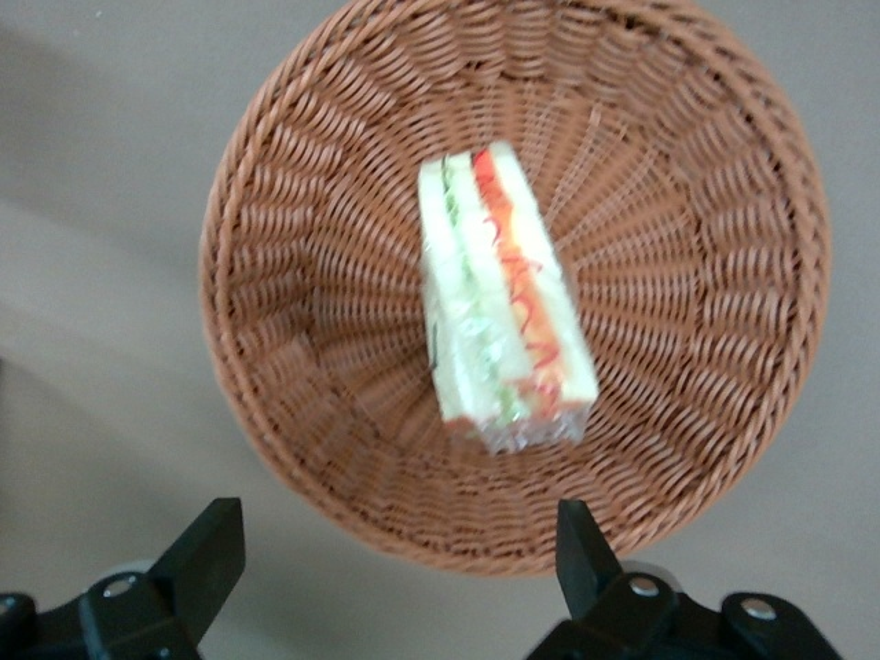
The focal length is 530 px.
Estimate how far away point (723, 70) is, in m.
0.22
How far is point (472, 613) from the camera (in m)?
0.35
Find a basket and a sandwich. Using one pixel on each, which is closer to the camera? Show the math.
Basket: at (301, 274), depth ≈ 29.7 cm
Sandwich: at (502, 301), depth ≈ 20.2 cm
Compare the depths: 20.2 < 29.7
Closer to the camera: sandwich
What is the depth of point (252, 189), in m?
0.25
